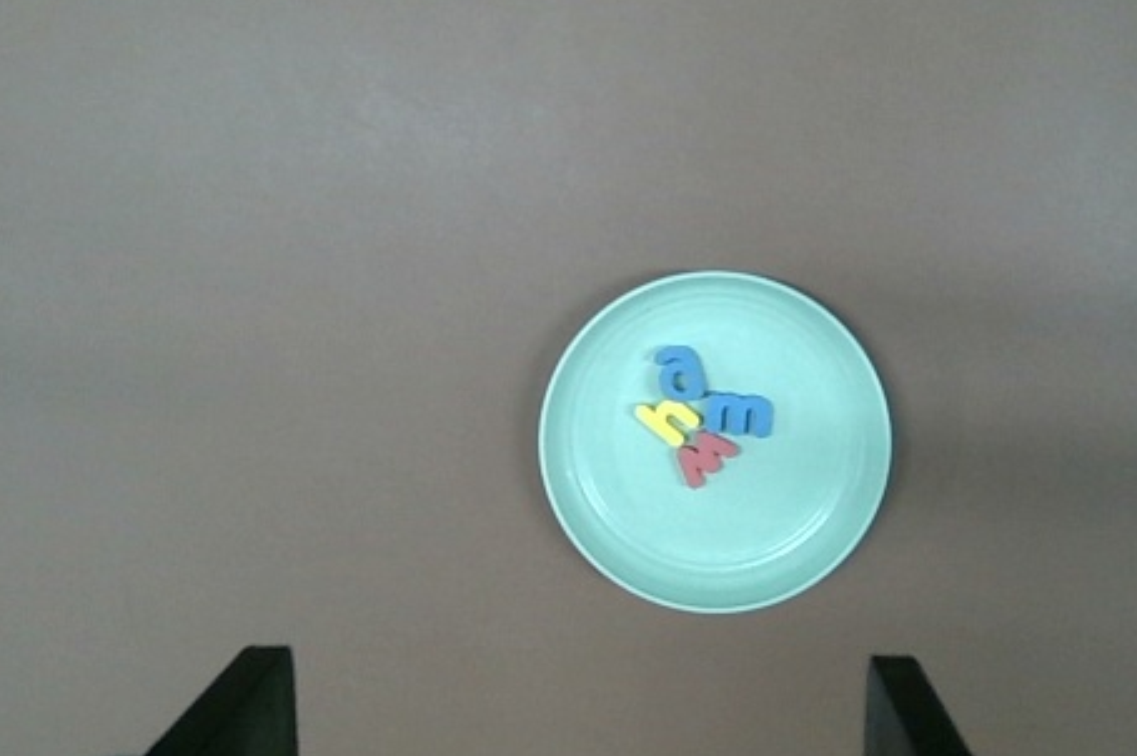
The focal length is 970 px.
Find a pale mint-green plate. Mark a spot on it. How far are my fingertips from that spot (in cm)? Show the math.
Where the fingertips would meet: pixel (583, 702), depth ≈ 16.4 cm
Pale mint-green plate: pixel (732, 544), depth ≈ 58.3 cm
Ahead = object depth - fingertip depth = 58.3 - 16.4 = 41.9 cm
Right of the fingertips ≈ 6.3 cm
Down from the fingertips ≈ 6.3 cm
Total distance = √(ahead² + right² + down²) = √(41.9² + 6.3² + 6.3²) = 42.8 cm
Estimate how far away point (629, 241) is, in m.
0.569
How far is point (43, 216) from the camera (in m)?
0.586
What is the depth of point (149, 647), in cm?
61.9
